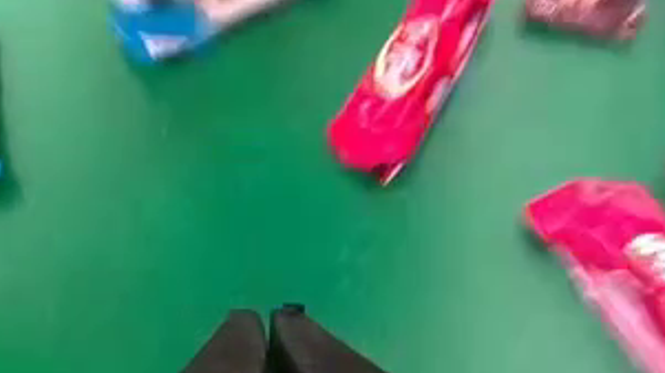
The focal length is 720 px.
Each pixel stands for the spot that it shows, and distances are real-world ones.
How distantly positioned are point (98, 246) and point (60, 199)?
0.094 ft

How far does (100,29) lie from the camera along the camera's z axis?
0.314 metres

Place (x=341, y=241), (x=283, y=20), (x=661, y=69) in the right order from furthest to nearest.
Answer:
(x=283, y=20) > (x=661, y=69) > (x=341, y=241)

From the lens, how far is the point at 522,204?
25.3cm

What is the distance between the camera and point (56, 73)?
0.304 meters

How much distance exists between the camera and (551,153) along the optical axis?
0.860 feet

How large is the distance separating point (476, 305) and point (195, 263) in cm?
9.5

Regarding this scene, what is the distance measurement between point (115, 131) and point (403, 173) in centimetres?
11.6

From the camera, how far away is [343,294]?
242 millimetres

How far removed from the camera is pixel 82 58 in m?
0.307

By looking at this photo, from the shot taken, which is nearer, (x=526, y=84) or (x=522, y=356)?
(x=522, y=356)

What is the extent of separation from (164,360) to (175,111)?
10.4 centimetres

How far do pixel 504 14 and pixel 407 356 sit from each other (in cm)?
14.1

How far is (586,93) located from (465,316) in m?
0.094

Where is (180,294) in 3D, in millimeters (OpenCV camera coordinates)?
(-54, 38, 247)

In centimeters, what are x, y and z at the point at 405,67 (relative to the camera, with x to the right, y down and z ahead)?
(2.5, -4.3, 26.9)

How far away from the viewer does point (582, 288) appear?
0.775 feet

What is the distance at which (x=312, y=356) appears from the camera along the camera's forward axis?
87 millimetres

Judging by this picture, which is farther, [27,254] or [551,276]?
[27,254]

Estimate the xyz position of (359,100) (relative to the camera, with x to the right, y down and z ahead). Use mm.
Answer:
(8, -31, 267)

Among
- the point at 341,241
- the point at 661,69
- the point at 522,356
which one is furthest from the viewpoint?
the point at 661,69

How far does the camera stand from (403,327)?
0.773 ft

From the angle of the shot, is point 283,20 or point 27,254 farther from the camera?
point 283,20
